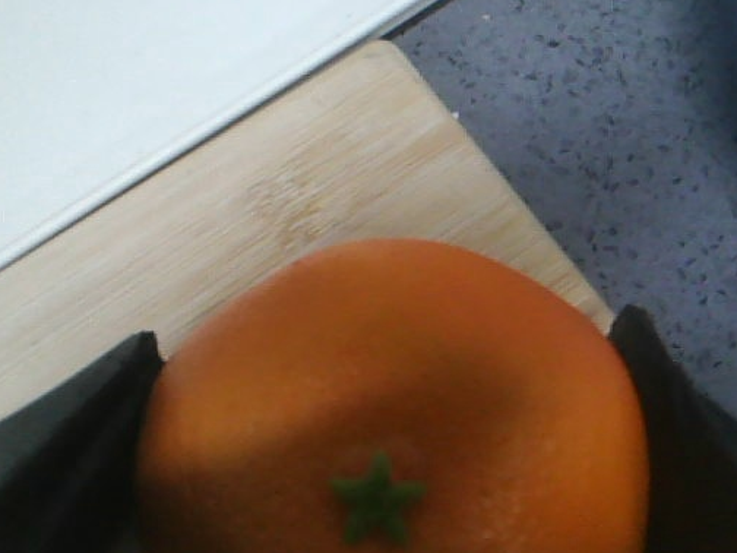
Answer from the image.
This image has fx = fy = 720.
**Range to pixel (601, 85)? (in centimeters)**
about 17.7 centimeters

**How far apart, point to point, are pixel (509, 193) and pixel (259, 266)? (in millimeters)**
about 58 millimeters

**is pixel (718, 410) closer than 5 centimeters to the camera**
no

